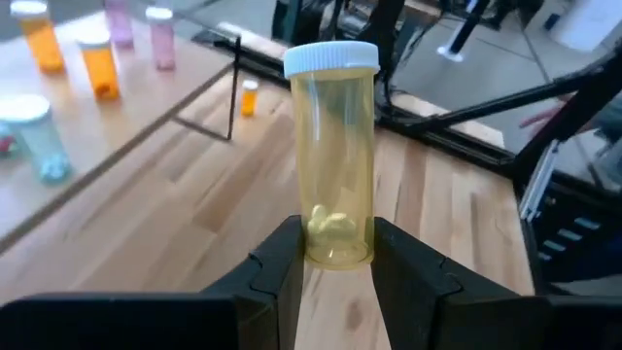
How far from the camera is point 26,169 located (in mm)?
240

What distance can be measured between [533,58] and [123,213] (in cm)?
473.9

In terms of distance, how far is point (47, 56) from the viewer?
1.013 feet

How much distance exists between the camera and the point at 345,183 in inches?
3.76

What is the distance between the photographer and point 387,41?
60.0 centimetres

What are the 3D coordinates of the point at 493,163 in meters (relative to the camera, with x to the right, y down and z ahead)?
(0.365, -0.028, 0.632)

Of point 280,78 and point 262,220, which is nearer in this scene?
point 262,220

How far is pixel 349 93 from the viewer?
90 mm

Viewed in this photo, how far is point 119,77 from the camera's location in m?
0.339

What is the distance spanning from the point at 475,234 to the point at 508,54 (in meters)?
4.130

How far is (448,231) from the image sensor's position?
499 millimetres

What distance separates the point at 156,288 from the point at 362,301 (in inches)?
9.42

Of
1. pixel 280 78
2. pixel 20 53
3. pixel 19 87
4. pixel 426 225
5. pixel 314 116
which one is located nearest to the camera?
pixel 314 116

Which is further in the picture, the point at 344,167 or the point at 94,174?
the point at 94,174

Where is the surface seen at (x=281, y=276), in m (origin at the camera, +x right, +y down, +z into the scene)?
(-0.006, 0.020, 0.065)

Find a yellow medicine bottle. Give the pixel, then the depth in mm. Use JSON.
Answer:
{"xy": [332, 157], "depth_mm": 93}

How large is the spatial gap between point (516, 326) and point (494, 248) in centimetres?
53.3

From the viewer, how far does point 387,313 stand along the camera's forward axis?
0.087m
